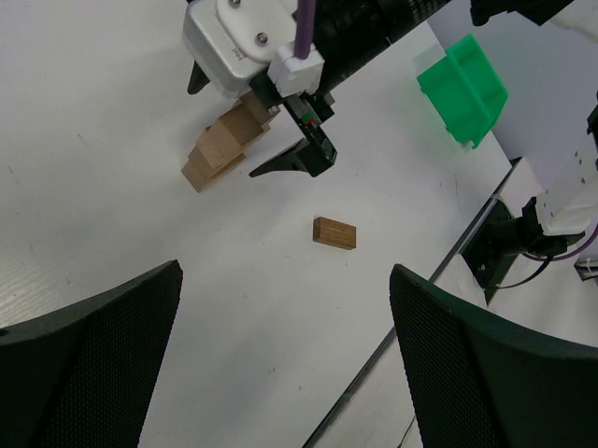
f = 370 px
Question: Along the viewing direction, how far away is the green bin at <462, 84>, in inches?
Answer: 25.1 in

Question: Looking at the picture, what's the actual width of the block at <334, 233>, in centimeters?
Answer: 3.3 cm

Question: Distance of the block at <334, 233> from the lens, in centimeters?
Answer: 46.3 cm

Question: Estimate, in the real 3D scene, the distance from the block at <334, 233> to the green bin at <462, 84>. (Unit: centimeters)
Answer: 39.6 cm

